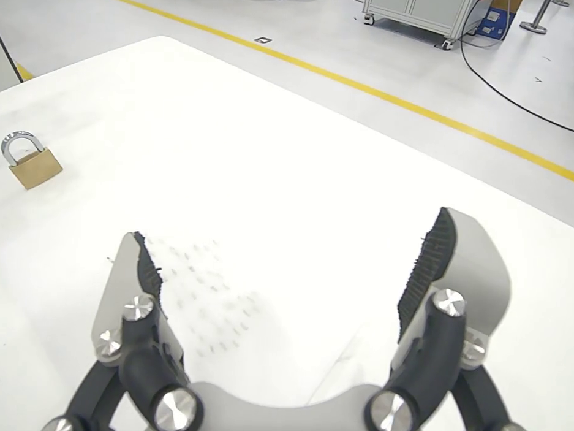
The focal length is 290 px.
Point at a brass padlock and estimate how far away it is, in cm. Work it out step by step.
Pixel: (39, 167)
Endpoints: (11, 171), (42, 146)
Size in pixels = sqrt((42 - 11)**2 + (171 - 146)**2) = 40 px
Physical size ~ 4.5 cm
Distance from the camera = focal length * physical size / size in pixels = 290 * 4.5 / 40 = 32.6 cm
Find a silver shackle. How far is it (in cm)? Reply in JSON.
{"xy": [11, 137], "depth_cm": 29.8}
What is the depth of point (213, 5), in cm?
317.4
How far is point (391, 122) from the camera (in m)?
1.76
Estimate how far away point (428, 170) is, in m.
0.36
